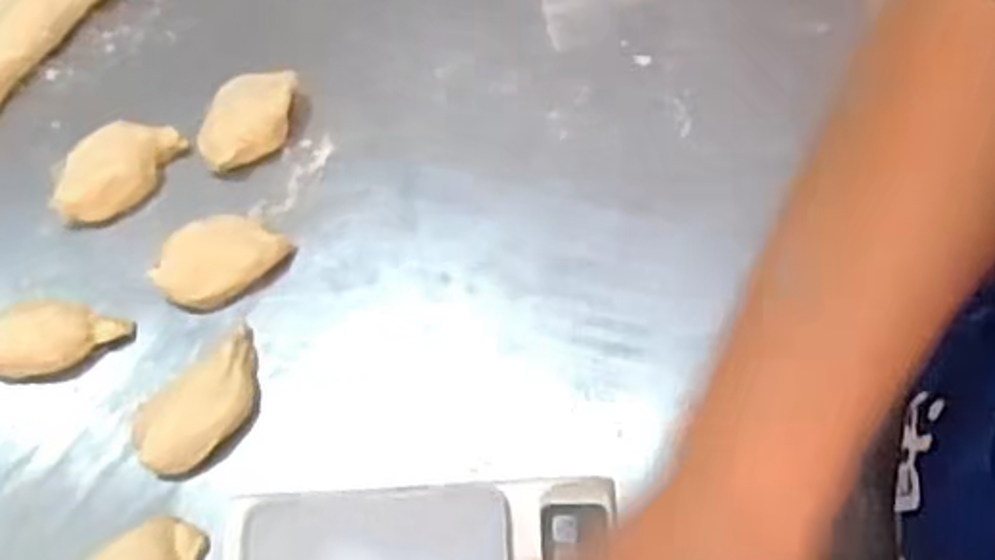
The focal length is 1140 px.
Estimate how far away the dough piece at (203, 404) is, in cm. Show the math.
Endpoints: (137, 457), (257, 361)
True span ~ 7.8 cm
Span in the image = sqrt((257 - 137)**2 + (457 - 361)**2) = 154 px
Distance from the camera = focal length * true span / span in the image = 1140 * 7.8 / 154 = 57.7 cm
